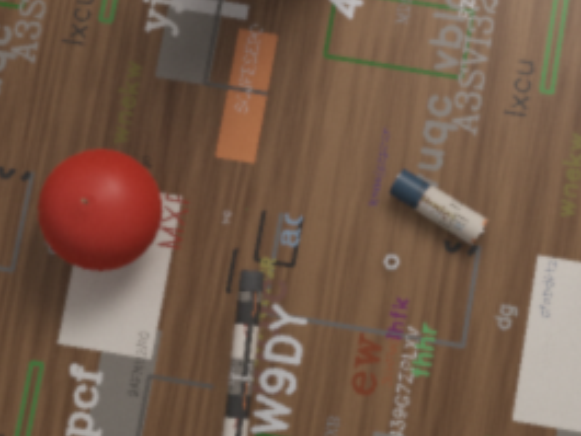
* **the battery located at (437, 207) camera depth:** 917mm
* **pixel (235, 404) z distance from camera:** 917mm
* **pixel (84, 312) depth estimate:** 951mm
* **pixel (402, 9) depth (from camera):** 957mm
